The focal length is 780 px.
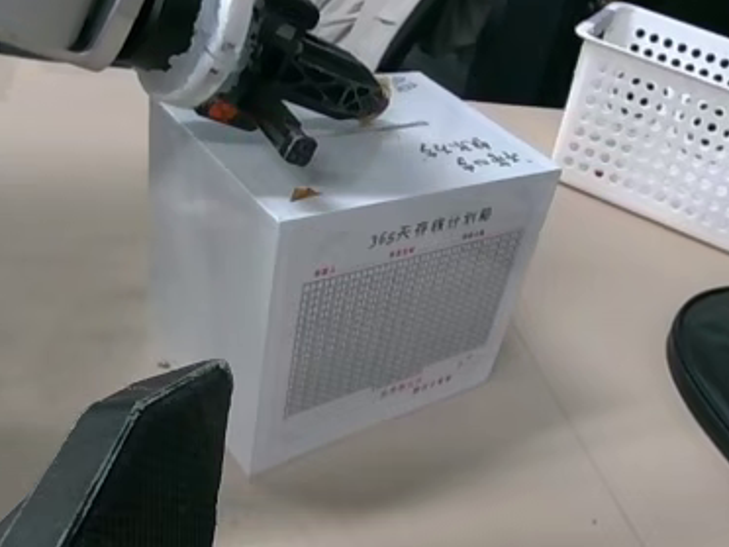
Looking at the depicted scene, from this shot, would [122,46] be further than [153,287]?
No

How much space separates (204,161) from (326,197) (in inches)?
2.22

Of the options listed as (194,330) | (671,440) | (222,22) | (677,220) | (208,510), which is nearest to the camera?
(208,510)

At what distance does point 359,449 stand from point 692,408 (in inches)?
8.89

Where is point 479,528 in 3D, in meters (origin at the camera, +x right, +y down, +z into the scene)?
(0.057, 0.126, 0.371)

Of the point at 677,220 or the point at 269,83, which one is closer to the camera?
the point at 269,83

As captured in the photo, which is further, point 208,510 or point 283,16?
point 283,16

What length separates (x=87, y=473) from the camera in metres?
0.068

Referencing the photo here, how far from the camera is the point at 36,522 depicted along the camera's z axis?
0.063m

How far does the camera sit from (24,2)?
0.250m

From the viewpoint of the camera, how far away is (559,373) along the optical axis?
1.605 feet

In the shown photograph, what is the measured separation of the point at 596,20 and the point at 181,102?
1.642 ft

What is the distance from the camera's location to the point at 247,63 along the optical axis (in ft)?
1.007

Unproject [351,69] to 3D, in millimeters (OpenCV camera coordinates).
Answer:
(-5, -85, 331)

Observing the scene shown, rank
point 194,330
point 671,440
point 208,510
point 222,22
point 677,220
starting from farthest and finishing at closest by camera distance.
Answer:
point 677,220, point 671,440, point 194,330, point 222,22, point 208,510

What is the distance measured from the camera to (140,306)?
0.452m

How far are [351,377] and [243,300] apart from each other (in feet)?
0.248

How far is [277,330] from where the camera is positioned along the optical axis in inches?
12.52

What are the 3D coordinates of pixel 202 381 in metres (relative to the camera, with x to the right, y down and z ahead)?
(-0.019, 0.013, 0.091)

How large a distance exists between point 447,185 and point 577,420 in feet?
0.641

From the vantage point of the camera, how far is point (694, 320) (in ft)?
1.803

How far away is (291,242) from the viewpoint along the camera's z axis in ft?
0.971

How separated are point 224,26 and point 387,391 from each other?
199 millimetres
